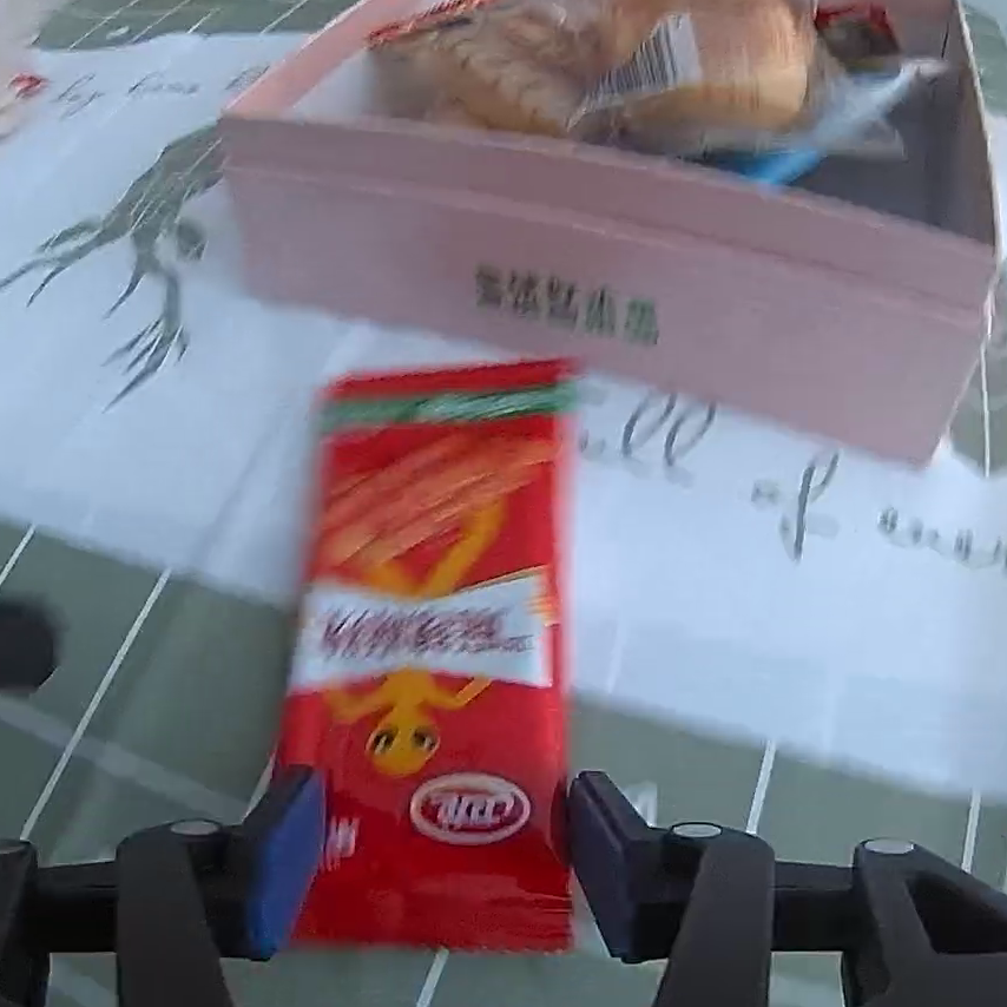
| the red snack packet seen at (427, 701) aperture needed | 5.6 cm. |
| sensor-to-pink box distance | 17.6 cm. |
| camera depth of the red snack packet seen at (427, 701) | 16.4 cm. |
